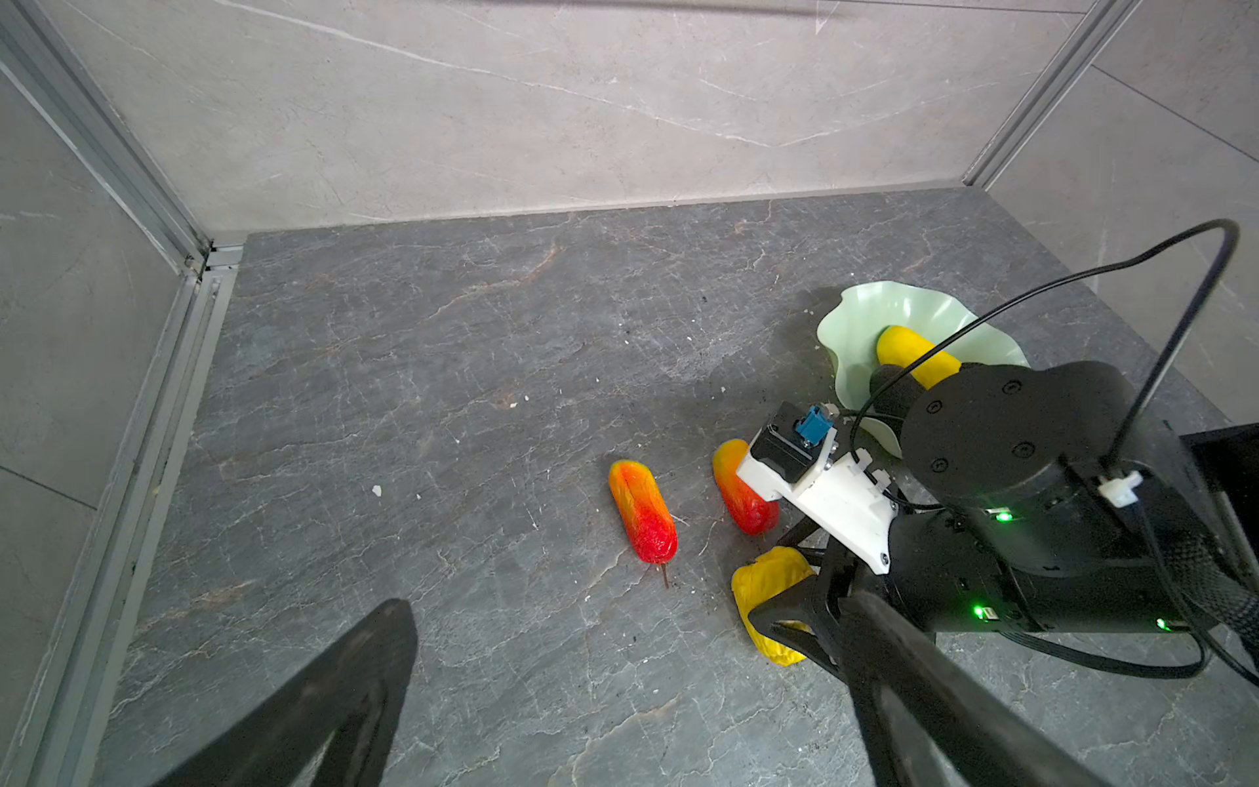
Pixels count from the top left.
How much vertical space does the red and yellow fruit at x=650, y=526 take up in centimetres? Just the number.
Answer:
3.3
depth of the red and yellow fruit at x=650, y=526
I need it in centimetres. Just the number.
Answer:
34.6
